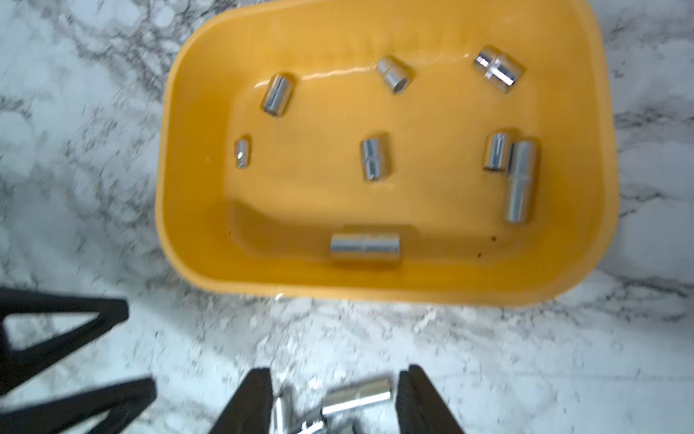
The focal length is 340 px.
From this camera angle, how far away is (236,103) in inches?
10.37

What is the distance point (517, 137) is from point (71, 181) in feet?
1.247

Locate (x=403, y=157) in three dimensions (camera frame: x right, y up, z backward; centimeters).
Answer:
(3.9, 4.0, -23.9)

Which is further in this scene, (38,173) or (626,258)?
(38,173)

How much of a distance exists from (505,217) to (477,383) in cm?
9.8

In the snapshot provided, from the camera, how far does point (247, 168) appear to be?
0.863ft

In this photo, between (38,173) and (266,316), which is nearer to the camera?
(266,316)

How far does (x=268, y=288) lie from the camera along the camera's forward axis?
0.184 meters

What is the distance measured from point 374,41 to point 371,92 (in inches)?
1.30

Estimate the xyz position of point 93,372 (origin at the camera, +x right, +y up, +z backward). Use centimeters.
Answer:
(-21.3, -12.1, -28.2)

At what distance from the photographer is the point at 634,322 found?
20.3 cm

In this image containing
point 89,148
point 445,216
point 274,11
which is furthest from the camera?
point 89,148

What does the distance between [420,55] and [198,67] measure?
0.507ft

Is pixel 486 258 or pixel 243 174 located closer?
pixel 486 258

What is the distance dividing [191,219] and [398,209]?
14.1 centimetres

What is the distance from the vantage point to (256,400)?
0.271ft

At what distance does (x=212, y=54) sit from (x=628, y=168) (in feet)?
0.902

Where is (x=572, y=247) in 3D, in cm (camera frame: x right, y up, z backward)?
(11.0, -1.3, -16.9)

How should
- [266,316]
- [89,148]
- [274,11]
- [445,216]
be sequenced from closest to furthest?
[274,11]
[445,216]
[266,316]
[89,148]

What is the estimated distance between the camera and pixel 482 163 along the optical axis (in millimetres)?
227

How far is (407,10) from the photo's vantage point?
19.9cm

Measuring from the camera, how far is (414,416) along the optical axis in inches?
3.37

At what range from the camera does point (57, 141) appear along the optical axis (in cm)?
31.6
